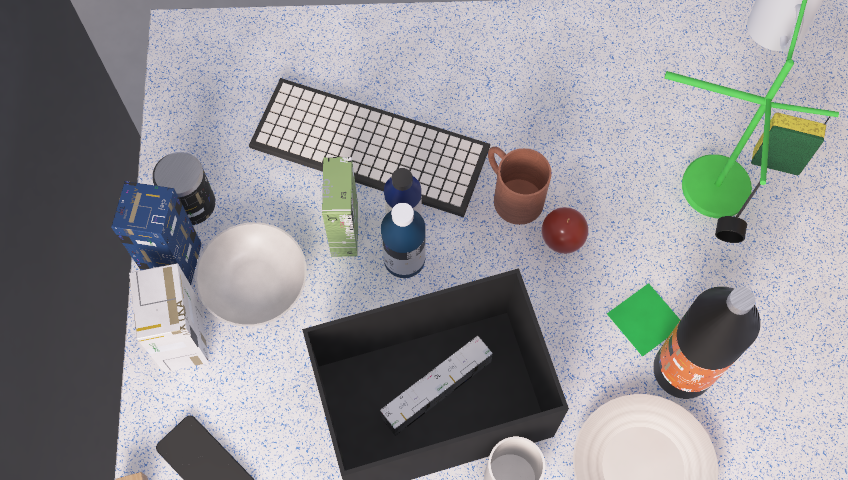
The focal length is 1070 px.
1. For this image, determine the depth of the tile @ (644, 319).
approx. 5.2 ft
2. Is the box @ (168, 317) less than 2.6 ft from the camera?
nope
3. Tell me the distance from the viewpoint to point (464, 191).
approx. 5.4 ft
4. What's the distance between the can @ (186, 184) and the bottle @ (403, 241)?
approx. 1.1 ft
